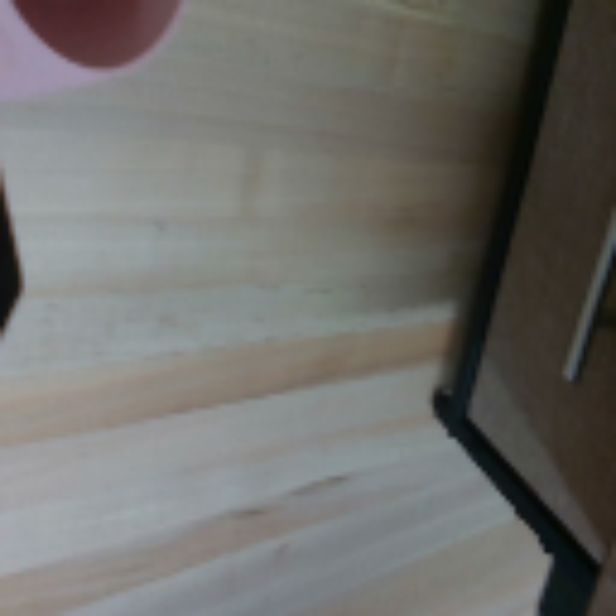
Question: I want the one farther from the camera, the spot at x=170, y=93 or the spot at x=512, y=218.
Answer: spot at x=512, y=218

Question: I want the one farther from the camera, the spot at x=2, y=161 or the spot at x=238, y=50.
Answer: spot at x=238, y=50

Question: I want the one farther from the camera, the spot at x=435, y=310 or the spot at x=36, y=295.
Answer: spot at x=435, y=310

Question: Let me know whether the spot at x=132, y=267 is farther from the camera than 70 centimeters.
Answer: nope

